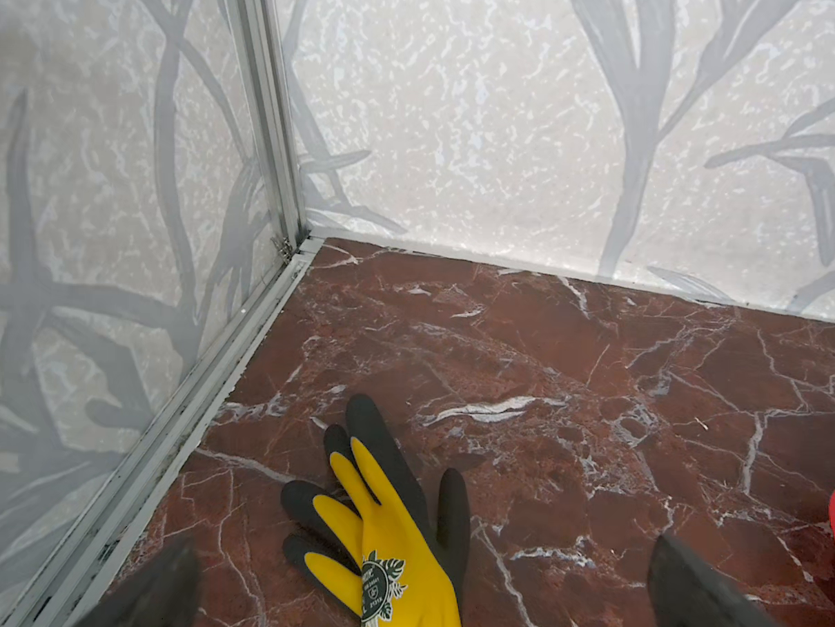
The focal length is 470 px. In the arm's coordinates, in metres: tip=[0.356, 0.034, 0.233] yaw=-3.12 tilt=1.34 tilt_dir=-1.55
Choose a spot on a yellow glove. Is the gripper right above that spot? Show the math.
Yellow glove: pixel (403, 595)
Spot straight below the gripper: below the image
Gap right in the image: about -0.004 m
Gap up in the image: about 0.059 m
Image right, in the arm's axes = (cos(yaw), sin(yaw)) = (cos(-3.12), sin(-3.12)) = (-1.000, -0.022)
Image up, in the arm's axes = (-sin(yaw), cos(yaw)) = (0.022, -1.000)
Move = gap right * image right + gap up * image up = -0.004 * (-1.000, -0.022) + 0.059 * (0.022, -1.000) = (0.005, -0.059) m
New position = tip + move = (0.356, 0.034) + (0.005, -0.059) = (0.361, -0.025) m
Distance to move = sqrt(0.005^2 + (-0.059)^2) = 0.059 m
Lined up (within 0.02 m)? 0.059 >= 0.02, so no
